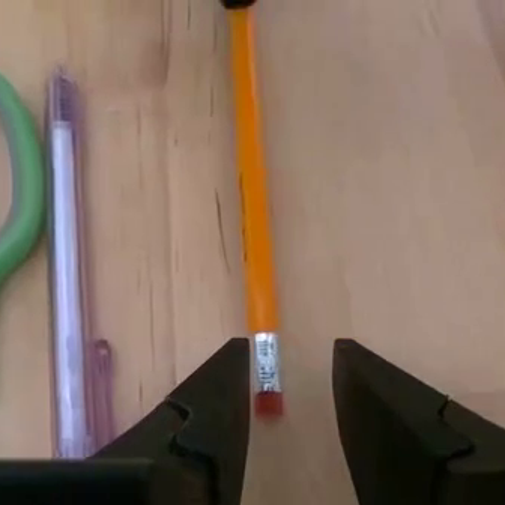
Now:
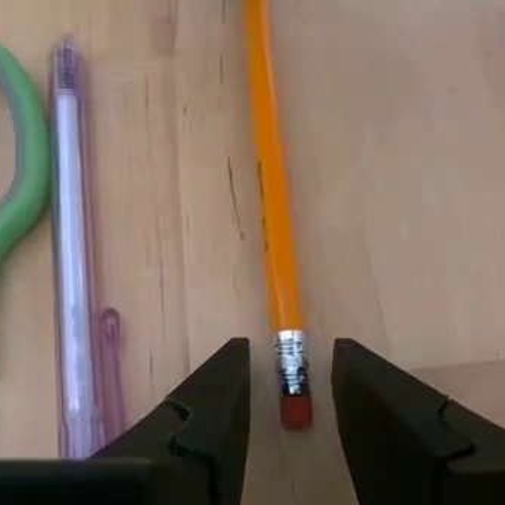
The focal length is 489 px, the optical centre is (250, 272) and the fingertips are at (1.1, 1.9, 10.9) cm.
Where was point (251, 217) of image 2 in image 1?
[236, 247]
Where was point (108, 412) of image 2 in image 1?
[100, 439]
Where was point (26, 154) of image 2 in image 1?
[22, 185]
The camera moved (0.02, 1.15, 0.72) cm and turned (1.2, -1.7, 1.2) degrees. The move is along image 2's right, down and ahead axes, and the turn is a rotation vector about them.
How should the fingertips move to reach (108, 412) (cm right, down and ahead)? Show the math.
Match in image 1: (100, 439)
Lens distortion: small
Corrected for the turn = (100, 439) rotated by (-1.2, 1.7, -1.2) degrees = (118, 452)
Disparity in y = 452 - 412 = 40 px
Pixels from centre = 452 - 272 = 180 px
Depth = (focal length * move down - pixels from centre * move ahead) / disparity = (489 * 1.15 - 180 * 0.72) / 40 = (562.35 - 129.6) / 40 = 432.75 / 40 = 10.8 cm
Right of the camera = (x - centre x) * depth / focal length = (108 - 250) * 10.8 / 489 = -3.1 cm
Down from the camera = (y - centre y) * depth / focal length = (412 - 272) * 10.8 / 489 = 3.1 cm
Offset = (right, down, depth) - fingertips = (-3.1, 3.1, 10.8) - (1.1, 1.9, 10.9) = (-4.2, 1.2, -0.1) cm
Is that point where the fingertips would close? maybe
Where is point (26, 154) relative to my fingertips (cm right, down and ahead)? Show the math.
Match in image 1: (22, 185)
Lens distortion: small
Corrected for the turn = (22, 185) rotated by (-1.2, 1.7, -1.2) degrees = (39, 201)
Disparity in y = 201 - 154 = 47 px
Pixels from centre = 201 - 272 = -71 px
Depth = (focal length * move down - pixels from centre * move ahead) / disparity = (489 * 1.15 - (-71) * 0.72) / 47 = (562.35 - (-51.12)) / 47 = 613.47 / 47 = 13.1 cm
Right of the camera = (x - centre x) * depth / focal length = (26 - 250) * 13.1 / 489 = -6.0 cm
Down from the camera = (y - centre y) * depth / focal length = (154 - 272) * 13.1 / 489 = -3.2 cm
Offset = (right, down, depth) - fingertips = (-6.0, -3.2, 13.1) - (1.1, 1.9, 10.9) = (-7.1, -5.1, 2.2) cm
Is that point where the fingertips would close? no
